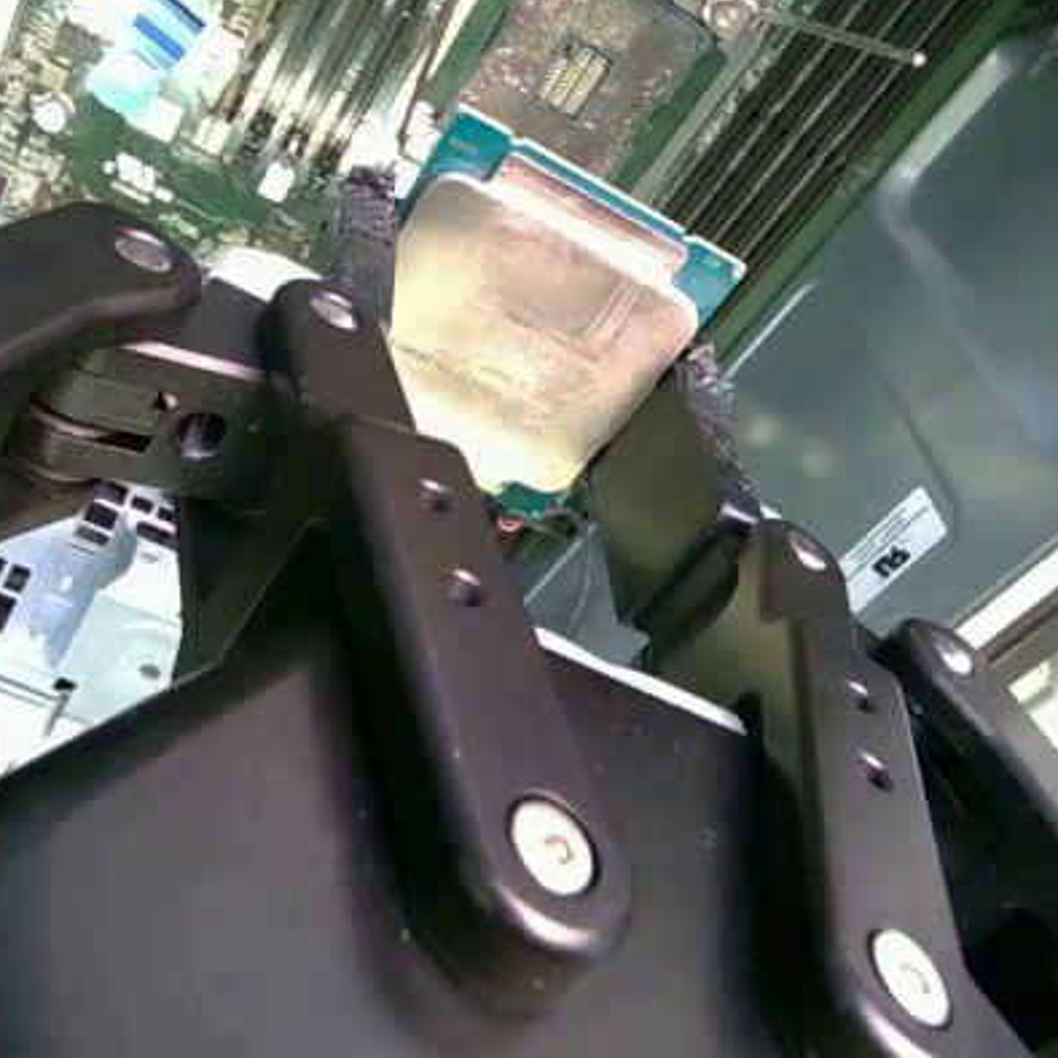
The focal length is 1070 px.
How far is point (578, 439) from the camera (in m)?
0.154
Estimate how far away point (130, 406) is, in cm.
10.3
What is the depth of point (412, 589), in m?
0.076
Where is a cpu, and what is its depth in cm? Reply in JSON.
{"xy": [522, 294], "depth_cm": 14.2}
